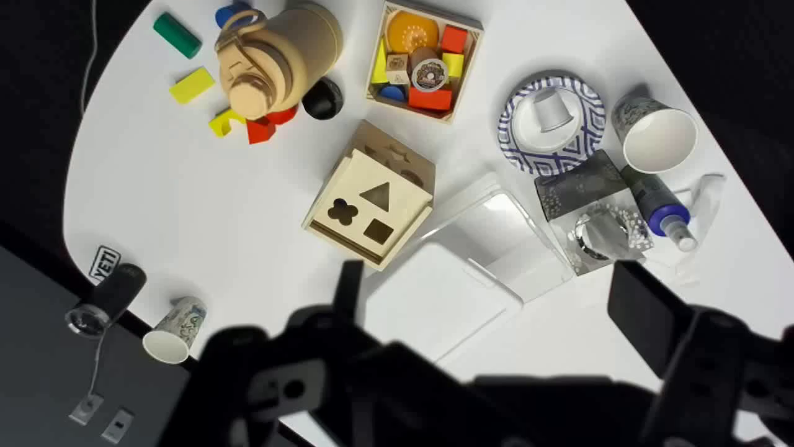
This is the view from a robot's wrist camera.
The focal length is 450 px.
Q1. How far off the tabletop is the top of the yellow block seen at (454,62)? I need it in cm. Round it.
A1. 4 cm

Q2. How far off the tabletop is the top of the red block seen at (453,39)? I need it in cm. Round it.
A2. 3 cm

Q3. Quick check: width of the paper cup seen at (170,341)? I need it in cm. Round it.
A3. 8 cm

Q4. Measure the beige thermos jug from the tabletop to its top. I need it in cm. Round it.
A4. 27 cm

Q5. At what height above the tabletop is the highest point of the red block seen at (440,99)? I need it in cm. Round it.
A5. 5 cm

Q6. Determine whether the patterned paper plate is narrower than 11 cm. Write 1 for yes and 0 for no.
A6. 0

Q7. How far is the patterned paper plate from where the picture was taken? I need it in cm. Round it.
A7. 68 cm

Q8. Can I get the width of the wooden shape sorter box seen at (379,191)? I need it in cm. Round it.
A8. 14 cm

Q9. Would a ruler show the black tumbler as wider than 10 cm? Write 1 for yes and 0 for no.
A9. 0

